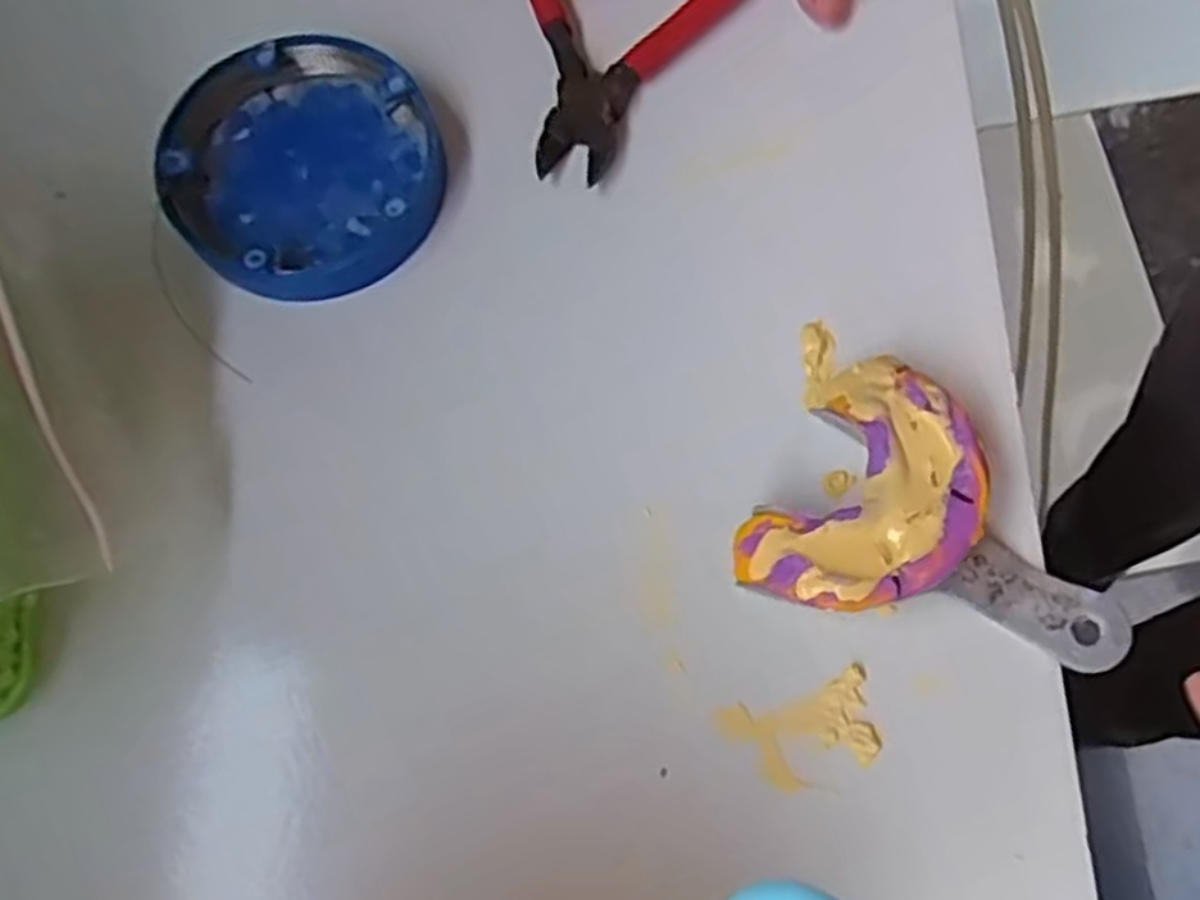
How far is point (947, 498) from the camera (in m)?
0.235
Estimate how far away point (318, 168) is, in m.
0.276
